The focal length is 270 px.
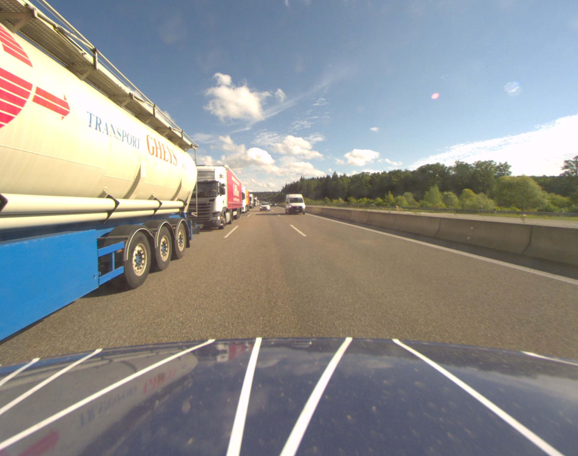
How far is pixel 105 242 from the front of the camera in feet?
15.0

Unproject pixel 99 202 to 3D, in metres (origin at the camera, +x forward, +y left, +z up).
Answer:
(3.81, 2.97, 0.40)

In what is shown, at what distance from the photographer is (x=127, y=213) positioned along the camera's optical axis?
440 centimetres

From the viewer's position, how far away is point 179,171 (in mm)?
7053

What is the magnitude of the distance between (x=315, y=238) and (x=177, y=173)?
7149 mm

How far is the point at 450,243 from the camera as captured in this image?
34.0 ft

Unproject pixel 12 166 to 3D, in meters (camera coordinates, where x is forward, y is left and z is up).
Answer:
(2.20, 2.63, 0.58)

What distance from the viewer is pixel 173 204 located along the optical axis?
284 inches

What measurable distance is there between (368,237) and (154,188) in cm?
981

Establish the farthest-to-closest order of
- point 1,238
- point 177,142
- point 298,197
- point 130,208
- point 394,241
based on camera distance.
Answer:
point 298,197 > point 394,241 > point 177,142 > point 130,208 > point 1,238

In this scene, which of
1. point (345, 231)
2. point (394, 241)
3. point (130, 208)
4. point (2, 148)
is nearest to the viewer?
point (2, 148)

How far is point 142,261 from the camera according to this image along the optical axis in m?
4.97

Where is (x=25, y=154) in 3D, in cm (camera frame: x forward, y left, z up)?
(227, 259, 71)

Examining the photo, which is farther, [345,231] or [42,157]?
[345,231]

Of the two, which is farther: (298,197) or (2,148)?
(298,197)

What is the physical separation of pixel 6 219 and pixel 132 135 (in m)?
2.88

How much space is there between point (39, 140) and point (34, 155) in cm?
17

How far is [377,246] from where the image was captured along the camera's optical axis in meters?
10.2

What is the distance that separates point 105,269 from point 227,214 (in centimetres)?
1400

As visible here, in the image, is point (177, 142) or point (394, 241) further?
point (394, 241)

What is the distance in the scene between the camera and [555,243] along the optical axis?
7.10 meters

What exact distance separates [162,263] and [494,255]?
30.0 ft

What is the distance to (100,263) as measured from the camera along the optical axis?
353 centimetres
